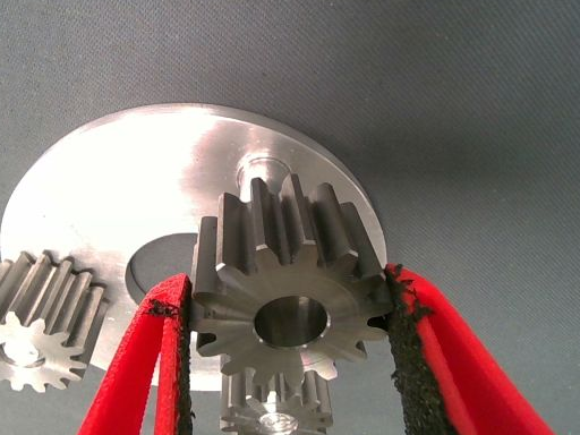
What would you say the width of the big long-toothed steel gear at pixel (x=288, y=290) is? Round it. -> Roughly 4 cm.
